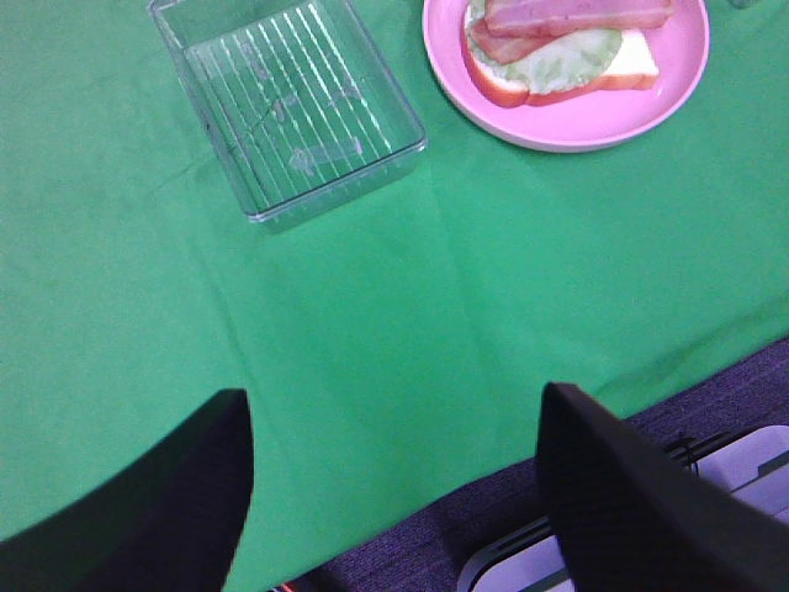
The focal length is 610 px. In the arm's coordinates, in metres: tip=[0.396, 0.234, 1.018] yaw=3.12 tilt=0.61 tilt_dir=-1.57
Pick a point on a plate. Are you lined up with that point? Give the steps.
Plate: at (598, 120)
Going straight down, the gripper lands at: (386, 425)
Error right in the image ≈ 0.155 m
Error up in the image ≈ 0.223 m
Image right, in the arm's axes = (cos(yaw), sin(yaw)) = (cos(3.12), sin(3.12)) = (-1.000, 0.022)
Image up, in the arm's axes = (-sin(yaw), cos(yaw)) = (-0.022, -1.000)
Move = error right * image right + error up * image up = 0.155 * (-1.000, 0.022) + 0.223 * (-0.022, -1.000) = (-0.160, -0.220) m
Goal = tip + move = (0.396, 0.234) + (-0.160, -0.220) = (0.236, 0.014) m
Distance to move = sqrt((-0.160)^2 + (-0.220)^2) = 0.272 m
Lined up (within 0.02 m)? 0.272 >= 0.02, so no
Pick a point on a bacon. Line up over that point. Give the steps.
Bacon: at (506, 49)
Going straight down, the gripper lands at: (386, 425)
Error right in the image ≈ 0.083 m
Error up in the image ≈ 0.267 m
Image right, in the arm's axes = (cos(yaw), sin(yaw)) = (cos(3.12), sin(3.12)) = (-1.000, 0.022)
Image up, in the arm's axes = (-sin(yaw), cos(yaw)) = (-0.022, -1.000)
Move = error right * image right + error up * image up = 0.083 * (-1.000, 0.022) + 0.267 * (-0.022, -1.000) = (-0.089, -0.265) m
Goal = tip + move = (0.396, 0.234) + (-0.089, -0.265) = (0.307, -0.031) m
Distance to move = sqrt((-0.089)^2 + (-0.265)^2) = 0.280 m
Lined up already (within 0.02 m)? 0.280 >= 0.02, so no
